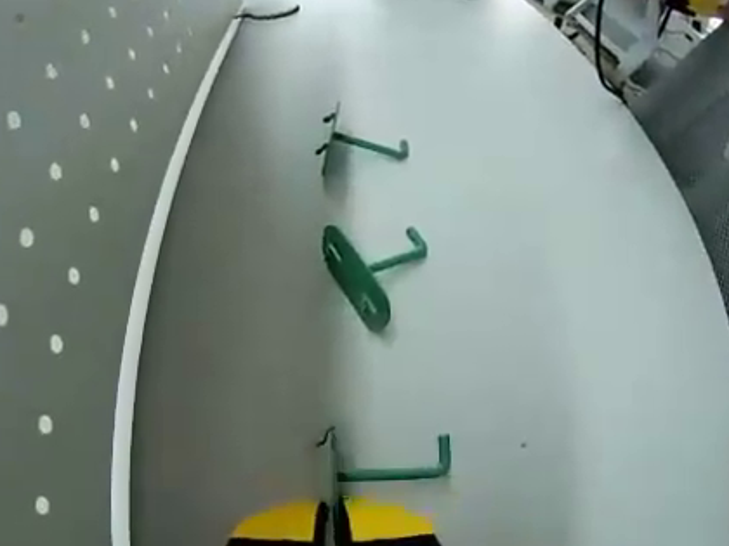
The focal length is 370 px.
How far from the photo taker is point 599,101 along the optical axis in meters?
0.248

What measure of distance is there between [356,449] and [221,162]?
159 mm

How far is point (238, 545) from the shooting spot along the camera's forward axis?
0.069m

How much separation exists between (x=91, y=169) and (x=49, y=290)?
49 millimetres

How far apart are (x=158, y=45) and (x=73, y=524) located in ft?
0.714

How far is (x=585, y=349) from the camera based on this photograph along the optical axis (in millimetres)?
142

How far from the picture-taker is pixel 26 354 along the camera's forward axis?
0.069 metres

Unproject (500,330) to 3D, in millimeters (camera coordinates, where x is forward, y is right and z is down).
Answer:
(145, 57, 22)

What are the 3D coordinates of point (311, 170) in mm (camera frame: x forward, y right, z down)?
(181, -26, -52)

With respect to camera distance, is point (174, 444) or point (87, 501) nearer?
point (87, 501)

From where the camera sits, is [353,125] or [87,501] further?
[353,125]

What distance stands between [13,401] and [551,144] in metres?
0.284

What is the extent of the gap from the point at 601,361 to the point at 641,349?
1.24 inches

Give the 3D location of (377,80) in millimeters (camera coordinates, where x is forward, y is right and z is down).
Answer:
(225, 12, -131)

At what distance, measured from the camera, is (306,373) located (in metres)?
0.133

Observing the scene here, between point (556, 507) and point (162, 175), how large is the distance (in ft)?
0.778

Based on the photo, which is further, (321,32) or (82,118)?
(321,32)

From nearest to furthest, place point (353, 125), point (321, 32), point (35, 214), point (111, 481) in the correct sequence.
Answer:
point (35, 214) < point (111, 481) < point (353, 125) < point (321, 32)

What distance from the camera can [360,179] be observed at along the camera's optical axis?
17.9cm

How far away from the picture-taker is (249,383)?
12.9cm

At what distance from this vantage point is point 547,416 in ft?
0.420

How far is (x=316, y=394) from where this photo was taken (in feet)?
0.424

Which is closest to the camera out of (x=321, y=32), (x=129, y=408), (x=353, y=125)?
(x=129, y=408)
